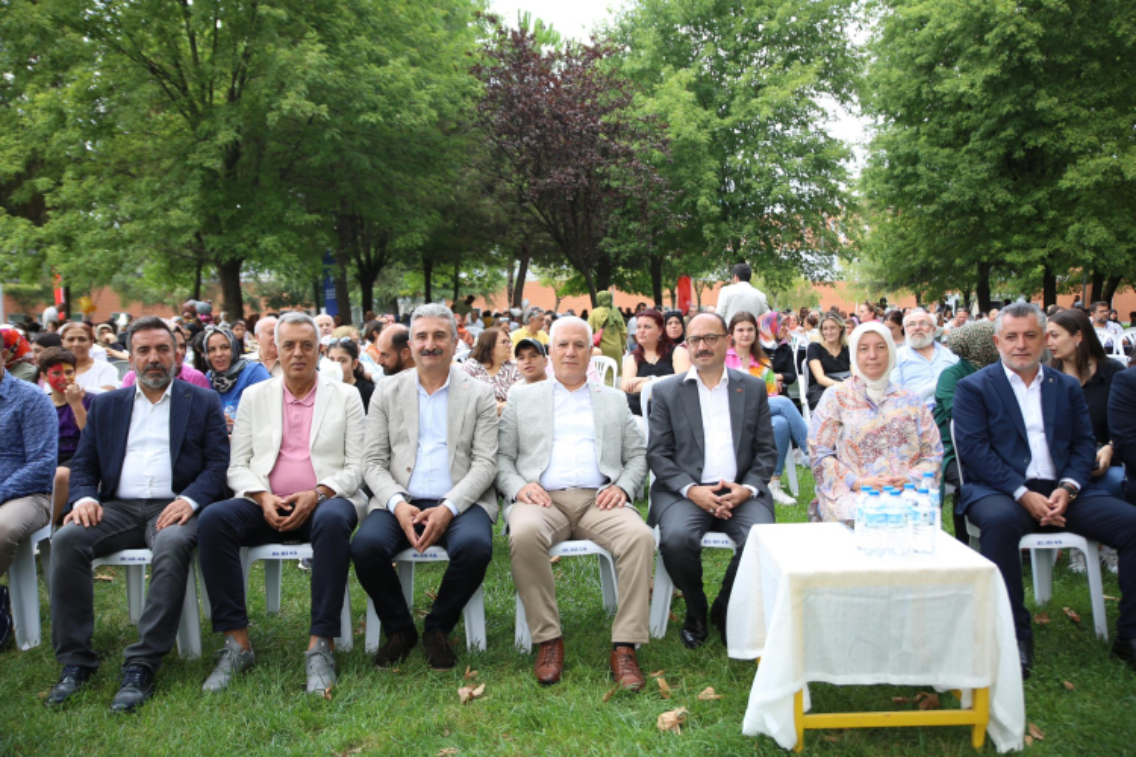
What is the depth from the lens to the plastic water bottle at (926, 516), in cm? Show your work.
Edges: (925, 487), (924, 553)
Real size parallel to the image plane ≈ 24.5 cm
Size in the image = √((925 − 924)² + (553 − 487)²) = 66 px
Focal length ≈ 780 px
Depth = focal length × real size / size in the image = 780 × 24.5 / 66 = 289.5 cm
